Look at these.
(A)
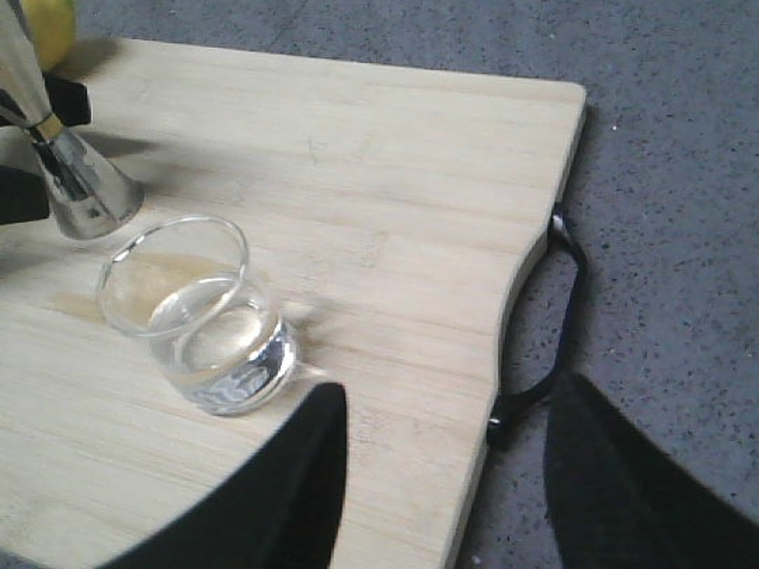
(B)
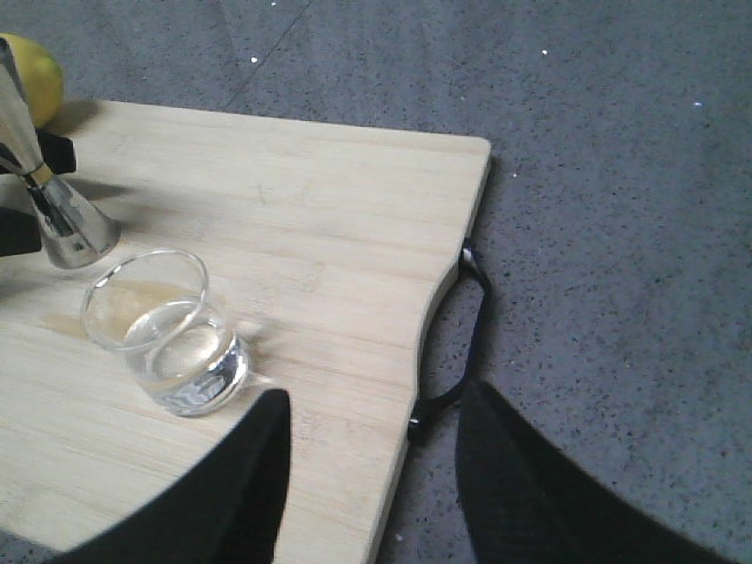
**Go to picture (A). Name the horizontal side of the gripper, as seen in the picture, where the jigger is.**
left

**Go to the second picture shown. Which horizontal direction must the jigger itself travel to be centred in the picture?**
right

